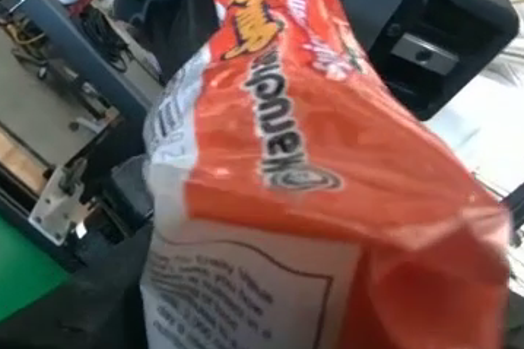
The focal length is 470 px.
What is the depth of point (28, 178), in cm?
63.4
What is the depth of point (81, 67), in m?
0.938
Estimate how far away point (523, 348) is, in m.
0.054
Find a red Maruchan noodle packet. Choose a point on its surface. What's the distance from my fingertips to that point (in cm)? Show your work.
Where the fingertips would meet: at (265, 237), depth ≈ 11.0 cm
Red Maruchan noodle packet: at (323, 286), depth ≈ 5.7 cm
Forward = object depth - fingertip depth = 5.7 - 11.0 = -5.3 cm
Right of the fingertips ≈ 0.2 cm
Down from the fingertips ≈ -0.3 cm
Straight-line distance = √(forward² + right² + down²) = √((-5.3)² + 0.2² + (-0.3)²) = 5.3 cm
